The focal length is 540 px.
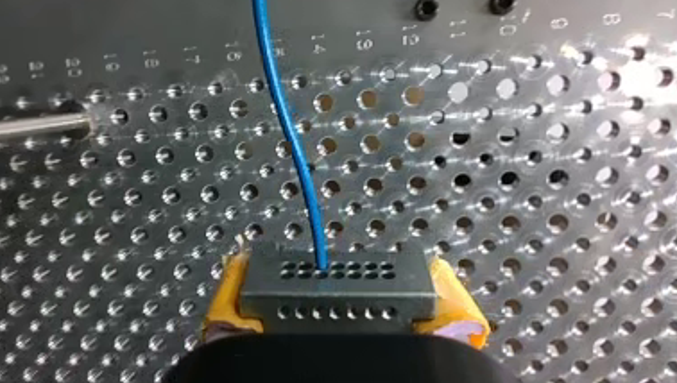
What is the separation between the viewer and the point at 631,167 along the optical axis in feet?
0.76

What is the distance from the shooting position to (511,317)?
9.97 inches

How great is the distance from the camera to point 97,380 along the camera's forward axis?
0.968 feet

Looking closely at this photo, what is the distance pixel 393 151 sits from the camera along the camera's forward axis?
245mm

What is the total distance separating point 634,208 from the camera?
235 millimetres

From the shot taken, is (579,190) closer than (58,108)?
Yes

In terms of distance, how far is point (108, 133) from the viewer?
0.26m

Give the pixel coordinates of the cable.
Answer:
(298,153)

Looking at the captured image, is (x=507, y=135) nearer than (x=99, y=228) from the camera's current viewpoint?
Yes

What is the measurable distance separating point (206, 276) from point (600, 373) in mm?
194

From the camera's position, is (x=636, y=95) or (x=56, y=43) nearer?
(x=636, y=95)

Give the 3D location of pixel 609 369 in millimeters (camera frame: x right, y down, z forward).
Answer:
(125, 83, 252)

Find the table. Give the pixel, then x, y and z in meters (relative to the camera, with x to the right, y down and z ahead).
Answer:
(575,194), at (0.103, 0.001, 0.237)

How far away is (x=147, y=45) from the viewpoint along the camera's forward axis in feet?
0.82

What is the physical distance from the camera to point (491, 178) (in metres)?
0.24

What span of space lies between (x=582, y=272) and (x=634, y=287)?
2.3 cm

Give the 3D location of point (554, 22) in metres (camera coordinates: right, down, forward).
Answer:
(0.088, -0.069, 0.224)

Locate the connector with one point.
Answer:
[337,292]

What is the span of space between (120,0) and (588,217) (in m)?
0.23

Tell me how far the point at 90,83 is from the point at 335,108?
12.0cm
